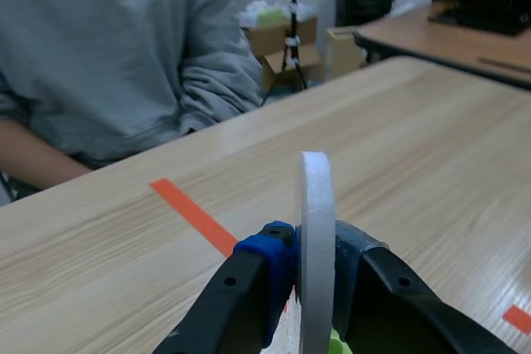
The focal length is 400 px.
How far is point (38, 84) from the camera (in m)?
0.519
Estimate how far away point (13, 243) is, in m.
0.344
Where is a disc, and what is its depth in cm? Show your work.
Location: (309, 311)
Opposite edges: (296, 284), (333, 287)
Apparent size = sqrt((333 - 296)^2 + (287 - 284)^2) = 37 px
Actual size: about 1.1 cm
Depth = focal length * actual size / apparent size = 400 * 1.1 / 37 = 11.9 cm
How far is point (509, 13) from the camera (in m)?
0.855
